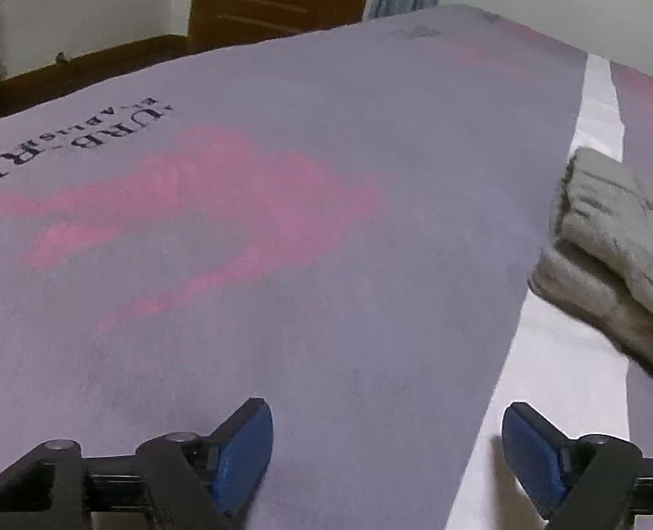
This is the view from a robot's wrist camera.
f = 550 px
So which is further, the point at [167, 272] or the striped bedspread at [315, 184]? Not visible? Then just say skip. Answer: The striped bedspread at [315, 184].
